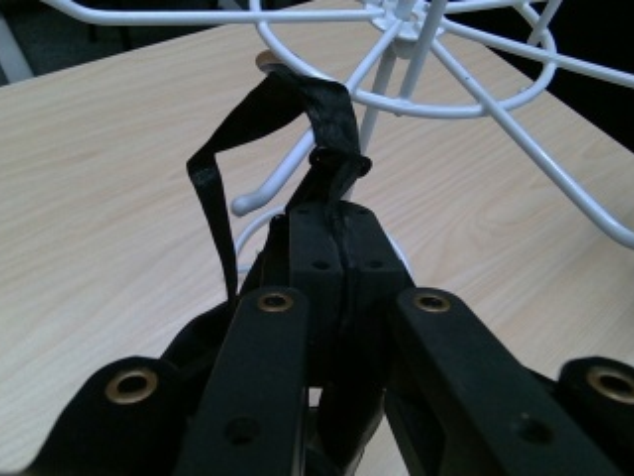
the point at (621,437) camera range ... 5.4 cm
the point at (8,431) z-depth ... 23.3 cm
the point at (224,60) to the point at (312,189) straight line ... 37.2 cm
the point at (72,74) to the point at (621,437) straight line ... 46.9 cm
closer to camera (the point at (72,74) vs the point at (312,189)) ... The point at (312,189)
